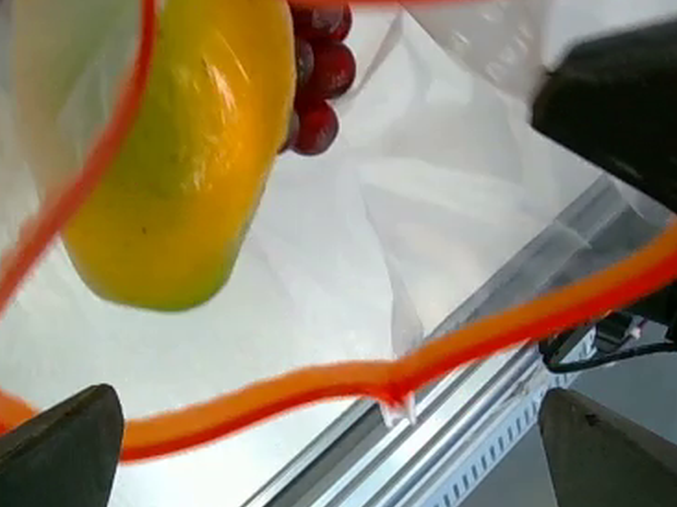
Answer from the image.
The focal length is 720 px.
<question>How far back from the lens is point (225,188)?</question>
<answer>Close to 17.4cm.</answer>
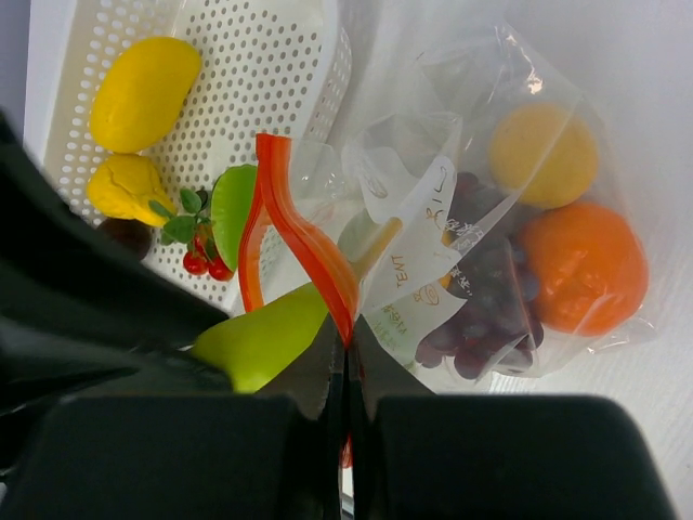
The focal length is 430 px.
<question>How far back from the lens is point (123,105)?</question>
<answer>Close to 36.0cm.</answer>
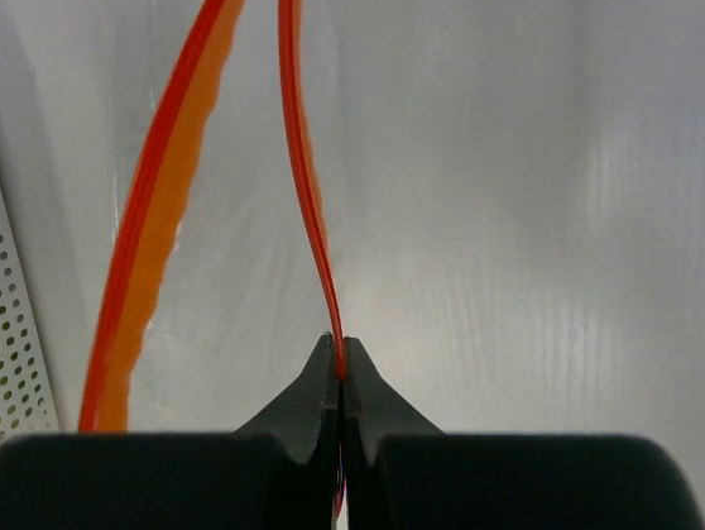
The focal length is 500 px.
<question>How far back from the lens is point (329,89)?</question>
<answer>Close to 22.4cm.</answer>
